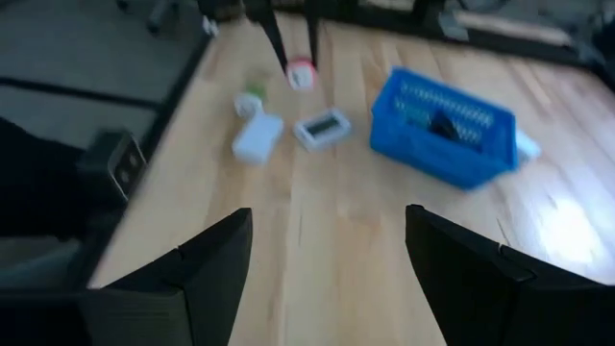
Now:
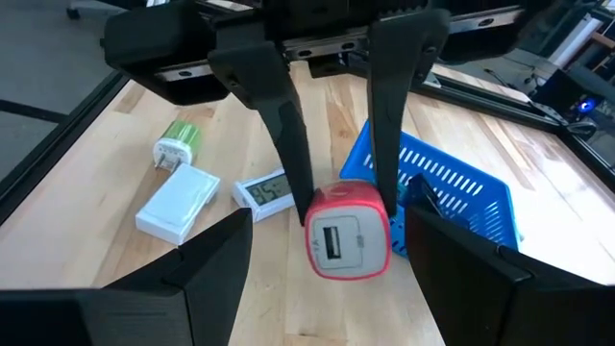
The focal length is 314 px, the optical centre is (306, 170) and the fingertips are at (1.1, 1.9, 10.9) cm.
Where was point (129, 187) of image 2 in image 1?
[221, 133]
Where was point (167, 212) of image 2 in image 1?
[252, 143]
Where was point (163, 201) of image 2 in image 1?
[248, 136]
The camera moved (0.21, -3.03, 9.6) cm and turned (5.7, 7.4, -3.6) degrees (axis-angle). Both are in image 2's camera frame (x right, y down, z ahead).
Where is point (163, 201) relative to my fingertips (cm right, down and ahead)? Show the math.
Same point in image 1: (248, 136)
Lens distortion: small
Corrected for the turn = (248, 136) rotated by (-5.7, -7.4, 3.6) degrees = (207, 162)
Shift in x = 207 − 163 = 44 px
Pixels from centre = 207 − 306 = -99 px
Depth = (focal length × move right − pixels from centre × move ahead) / shift = (314 × 0.21 − (-99) × 9.6) / 44 = (65.94 − (-950.4)) / 44 = 1016.34 / 44 = 23.1 cm
Right of the camera = (x − centre x) × depth / focal length = (163 − 306) × 23.1 / 314 = -10.5 cm
Down from the camera = (y − centre y) × depth / focal length = (201 − 170) × 23.1 / 314 = 2.3 cm
From the fingertips = (right, down, depth) − fingertips = (-10.5, 2.3, 23.1) − (1.1, 1.9, 10.9) = (-11.6, 0.4, 12.2) cm
If I closed now, would that point be between the fingertips? no
